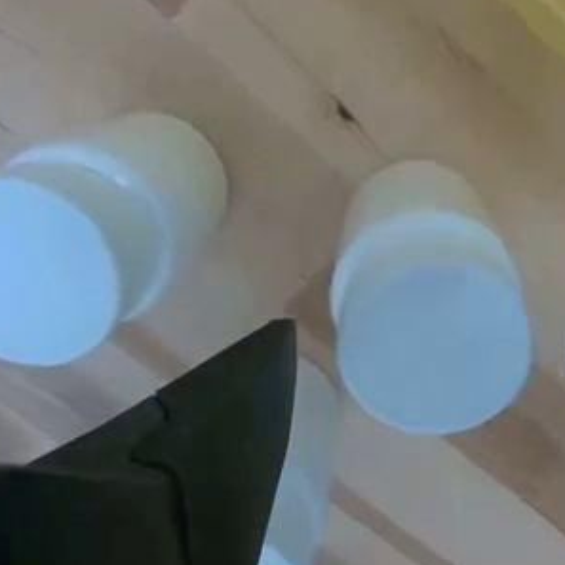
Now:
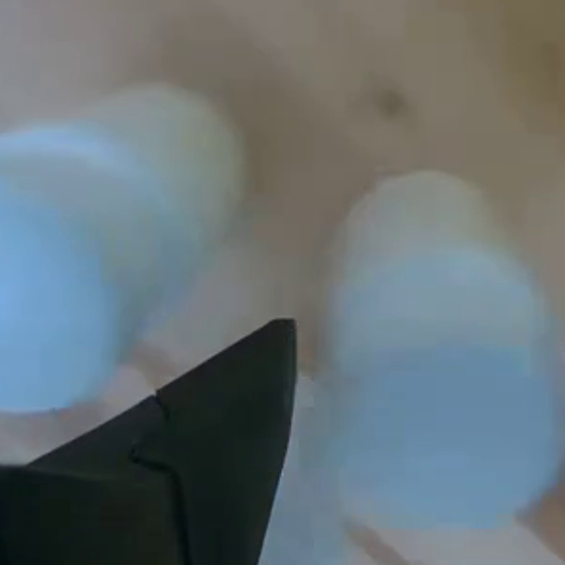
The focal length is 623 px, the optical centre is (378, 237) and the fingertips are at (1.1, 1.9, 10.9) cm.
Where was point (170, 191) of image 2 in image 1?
[161, 196]
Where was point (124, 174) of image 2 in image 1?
[124, 183]
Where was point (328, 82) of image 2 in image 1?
[287, 100]
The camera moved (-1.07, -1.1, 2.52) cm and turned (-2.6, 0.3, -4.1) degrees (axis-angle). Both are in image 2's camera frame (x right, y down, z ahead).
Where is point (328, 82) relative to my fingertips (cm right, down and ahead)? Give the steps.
In image 1: (287, 100)
Lens distortion: small
With the camera's turn undone = (287, 100) rotated by (2.6, -0.3, 4.1) degrees = (294, 64)
Parallax in x = 294 − 328 = -34 px
Pixels from centre = 294 − 378 = -84 px
Depth = (focal length × move right − pixels from centre × move ahead) ÷ parallax = (623 × (-1.07) − (-84) × 2.52) ÷ (-34) = (-666.61 − (-211.68)) ÷ (-34) = -454.93 ÷ (-34) = 13.4 cm
Right of the camera = (x − centre x) × depth ÷ focal length = (328 − 378) × 13.4 ÷ 623 = -1.1 cm
Down from the camera = (y − centre y) × depth ÷ focal length = (82 − 237) × 13.4 ÷ 623 = -3.3 cm
Offset = (right, down, depth) − fingertips = (-1.1, -3.3, 13.4) − (1.1, 1.9, 10.9) = (-2.2, -5.2, 2.5) cm
Would the fingertips close on that exact spot? no
